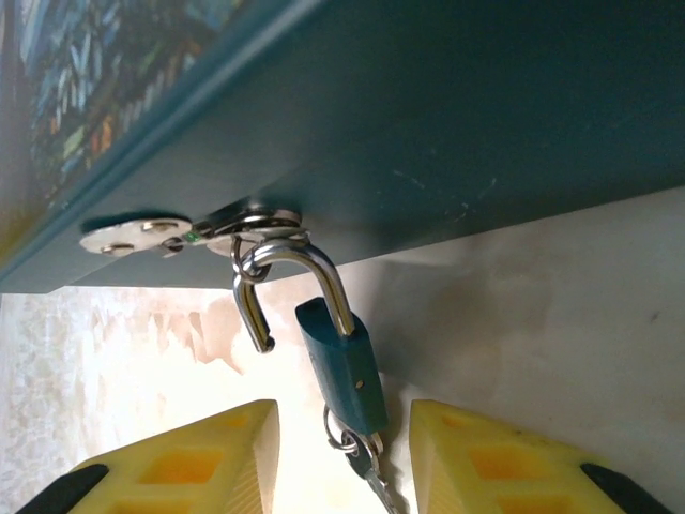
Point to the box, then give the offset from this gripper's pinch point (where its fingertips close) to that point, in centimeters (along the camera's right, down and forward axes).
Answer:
[482,129], offset (1.6, -5.1, -4.4)

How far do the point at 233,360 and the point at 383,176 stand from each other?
11.7 cm

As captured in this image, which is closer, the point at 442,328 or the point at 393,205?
the point at 393,205

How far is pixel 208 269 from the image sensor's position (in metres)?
0.115

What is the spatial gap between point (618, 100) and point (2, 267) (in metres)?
0.105

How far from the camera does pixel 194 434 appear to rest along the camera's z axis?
7.5cm

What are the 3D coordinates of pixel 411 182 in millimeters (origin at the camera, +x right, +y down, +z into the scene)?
(10, -12, 64)

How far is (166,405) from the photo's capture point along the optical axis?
0.192 m

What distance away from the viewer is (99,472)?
0.207 ft

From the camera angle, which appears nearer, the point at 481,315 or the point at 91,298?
the point at 481,315

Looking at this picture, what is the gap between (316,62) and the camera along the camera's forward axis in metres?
0.035

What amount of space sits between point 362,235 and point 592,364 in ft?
0.165

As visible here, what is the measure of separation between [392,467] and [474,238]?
60 mm

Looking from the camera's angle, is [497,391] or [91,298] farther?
[91,298]

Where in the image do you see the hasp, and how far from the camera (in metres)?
(230, 225), 0.070 metres

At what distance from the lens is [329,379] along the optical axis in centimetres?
9.3

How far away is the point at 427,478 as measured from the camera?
0.076 metres

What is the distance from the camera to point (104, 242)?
6.4cm

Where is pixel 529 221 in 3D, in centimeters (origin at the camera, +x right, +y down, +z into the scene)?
(3.8, -0.8, 8.6)
